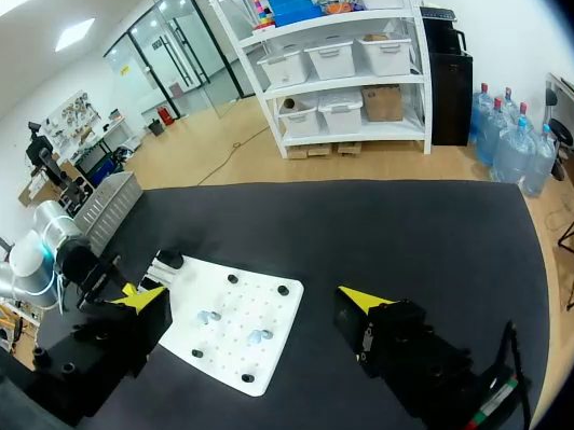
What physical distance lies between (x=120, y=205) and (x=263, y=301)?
1.761 ft

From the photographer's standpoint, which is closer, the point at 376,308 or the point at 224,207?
the point at 376,308

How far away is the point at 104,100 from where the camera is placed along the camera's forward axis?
2849mm

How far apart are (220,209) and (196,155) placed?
2.232 metres

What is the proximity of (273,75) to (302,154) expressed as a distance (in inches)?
25.68

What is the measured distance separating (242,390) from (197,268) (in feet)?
0.690

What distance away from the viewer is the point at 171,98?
3.470 meters

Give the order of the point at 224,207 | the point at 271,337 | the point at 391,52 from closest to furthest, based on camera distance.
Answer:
the point at 271,337 → the point at 224,207 → the point at 391,52

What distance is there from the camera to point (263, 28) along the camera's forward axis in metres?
1.073

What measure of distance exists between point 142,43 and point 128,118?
158.7 cm

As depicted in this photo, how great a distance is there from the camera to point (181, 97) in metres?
3.457

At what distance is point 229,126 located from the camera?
263.3 centimetres

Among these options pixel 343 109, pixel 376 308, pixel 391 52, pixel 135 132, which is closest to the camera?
pixel 376 308

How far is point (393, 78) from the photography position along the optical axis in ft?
3.464

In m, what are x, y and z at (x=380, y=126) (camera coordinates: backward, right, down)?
(-1.459, 0.684, -0.625)

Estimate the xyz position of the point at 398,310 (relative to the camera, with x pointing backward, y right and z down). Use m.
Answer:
(-0.072, 0.042, 0.035)

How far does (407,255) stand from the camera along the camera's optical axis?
26.9 cm

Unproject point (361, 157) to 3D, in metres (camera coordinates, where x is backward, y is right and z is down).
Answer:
(-1.554, 0.547, -0.407)

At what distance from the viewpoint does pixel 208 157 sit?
2.252 m

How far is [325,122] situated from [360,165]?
429 mm

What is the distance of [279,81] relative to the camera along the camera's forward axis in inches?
52.20

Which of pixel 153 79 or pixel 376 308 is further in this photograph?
pixel 153 79

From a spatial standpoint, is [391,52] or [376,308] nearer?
[376,308]
